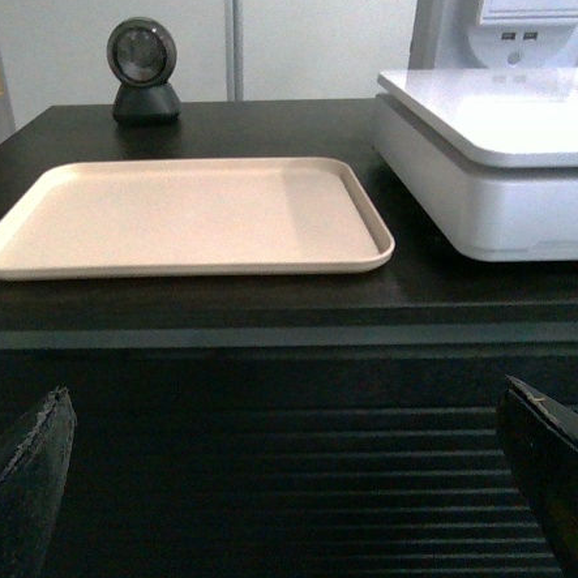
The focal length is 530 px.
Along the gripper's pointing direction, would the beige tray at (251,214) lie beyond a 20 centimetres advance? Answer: Yes.
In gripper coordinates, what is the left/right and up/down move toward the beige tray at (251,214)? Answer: Right by 0.6 centimetres; down by 11.4 centimetres.
